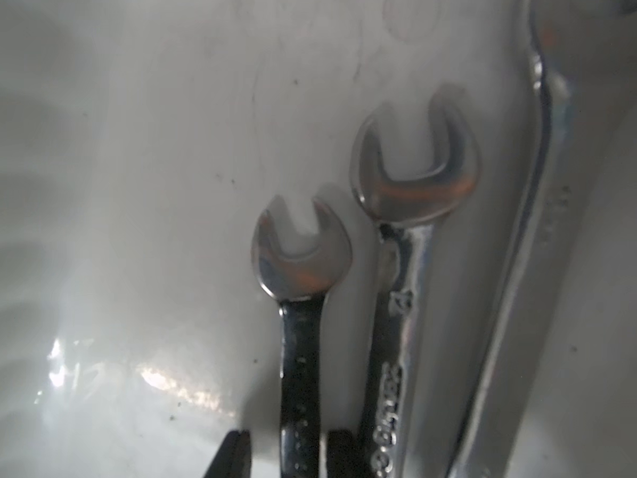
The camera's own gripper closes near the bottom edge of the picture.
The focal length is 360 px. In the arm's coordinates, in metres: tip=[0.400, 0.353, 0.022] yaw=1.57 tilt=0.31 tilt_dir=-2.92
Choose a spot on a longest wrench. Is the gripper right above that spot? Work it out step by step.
Longest wrench: pixel (548, 166)
Where the gripper would land: (270, 442)
Error right in the picture ≈ 0.059 m
Error up in the picture ≈ 0.069 m
Picture right, in the arm's axes = (cos(yaw), sin(yaw)) = (cos(1.57), sin(1.57)) = (0.001, 1.000)
Picture up, in the arm's axes = (-sin(yaw), cos(yaw)) = (-1.000, 0.001)
Move = error right × picture right + error up × picture up = 0.059 × (0.001, 1.000) + 0.069 × (-1.000, 0.001) = (-0.069, 0.059) m
Target = tip + move = (0.400, 0.353) + (-0.069, 0.059) = (0.331, 0.412) m
Distance to move = √((-0.069)² + 0.059²) = 0.091 m
Lined up (within 0.02 m)? 0.091 ≥ 0.02, so no
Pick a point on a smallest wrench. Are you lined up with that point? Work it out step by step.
Smallest wrench: pixel (299, 253)
Where the gripper would land: (270, 442)
Error right in the picture ≈ 0.008 m
Error up in the picture ≈ 0.050 m
Picture right, in the arm's axes = (cos(yaw), sin(yaw)) = (cos(1.57), sin(1.57)) = (0.001, 1.000)
Picture up, in the arm's axes = (-sin(yaw), cos(yaw)) = (-1.000, 0.001)
Move = error right × picture right + error up × picture up = 0.008 × (0.001, 1.000) + 0.050 × (-1.000, 0.001) = (-0.050, 0.008) m
Target = tip + move = (0.400, 0.353) + (-0.050, 0.008) = (0.350, 0.361) m
Distance to move = √((-0.050)² + 0.008²) = 0.051 m
Lined up (within 0.02 m)? 0.051 ≥ 0.02, so no
